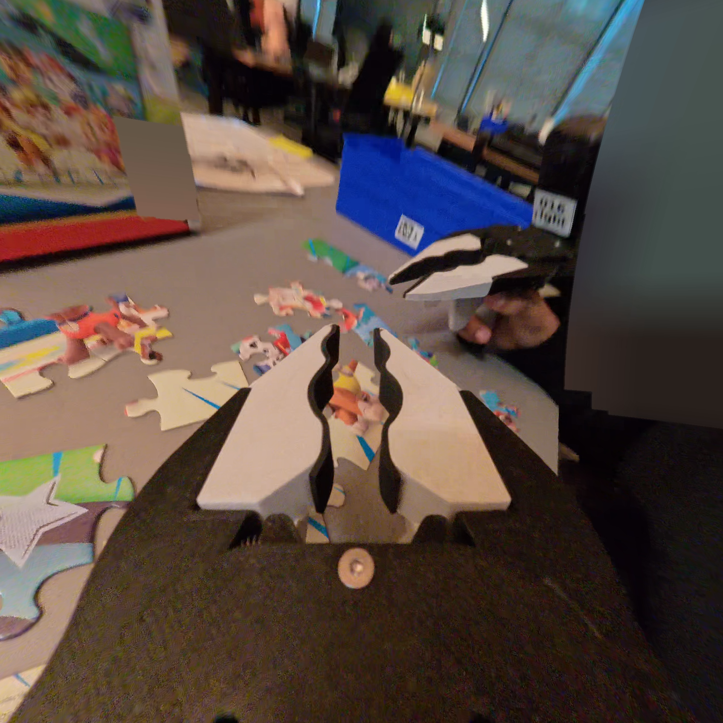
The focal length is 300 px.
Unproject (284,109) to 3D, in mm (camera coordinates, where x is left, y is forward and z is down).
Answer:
(590, 2314, -1923)

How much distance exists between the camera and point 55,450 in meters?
0.156

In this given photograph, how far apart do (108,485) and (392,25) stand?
6634mm

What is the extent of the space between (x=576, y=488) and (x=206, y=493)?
1.187 ft

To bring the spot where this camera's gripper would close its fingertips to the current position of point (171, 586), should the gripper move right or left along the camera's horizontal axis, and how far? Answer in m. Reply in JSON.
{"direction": "left", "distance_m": 0.032}

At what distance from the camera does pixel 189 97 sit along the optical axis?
126.11 inches

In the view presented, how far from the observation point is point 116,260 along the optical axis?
0.866 feet

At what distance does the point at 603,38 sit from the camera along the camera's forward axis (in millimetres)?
4582

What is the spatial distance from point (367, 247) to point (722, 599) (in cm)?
45.0

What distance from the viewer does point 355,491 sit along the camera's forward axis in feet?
0.630

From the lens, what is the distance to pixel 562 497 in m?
0.065

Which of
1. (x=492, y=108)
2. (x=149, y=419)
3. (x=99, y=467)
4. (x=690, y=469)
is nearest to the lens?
(x=99, y=467)

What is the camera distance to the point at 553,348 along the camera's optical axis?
308 millimetres

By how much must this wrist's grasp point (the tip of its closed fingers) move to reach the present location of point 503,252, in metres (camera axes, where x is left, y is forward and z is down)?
(-0.123, 0.110, -0.080)

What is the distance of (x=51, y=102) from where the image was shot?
8.02 inches

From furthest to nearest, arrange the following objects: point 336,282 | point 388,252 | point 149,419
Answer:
point 388,252 > point 336,282 > point 149,419

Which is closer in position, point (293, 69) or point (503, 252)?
point (503, 252)

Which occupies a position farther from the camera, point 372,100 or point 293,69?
point 372,100

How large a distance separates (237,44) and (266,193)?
0.158 m

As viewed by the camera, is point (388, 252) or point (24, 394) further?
point (388, 252)

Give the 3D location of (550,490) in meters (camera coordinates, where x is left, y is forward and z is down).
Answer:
(-0.042, 0.067, 0.028)

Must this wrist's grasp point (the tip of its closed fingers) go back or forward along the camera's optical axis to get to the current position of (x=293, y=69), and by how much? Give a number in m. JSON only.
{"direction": "forward", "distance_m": 1.749}

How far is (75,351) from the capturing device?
196mm

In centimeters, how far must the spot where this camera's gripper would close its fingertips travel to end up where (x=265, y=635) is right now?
12.3

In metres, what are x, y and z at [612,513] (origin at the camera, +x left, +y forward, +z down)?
(-0.208, 0.252, 0.126)

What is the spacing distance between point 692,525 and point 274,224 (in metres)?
0.481

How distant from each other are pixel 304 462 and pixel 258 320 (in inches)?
8.72
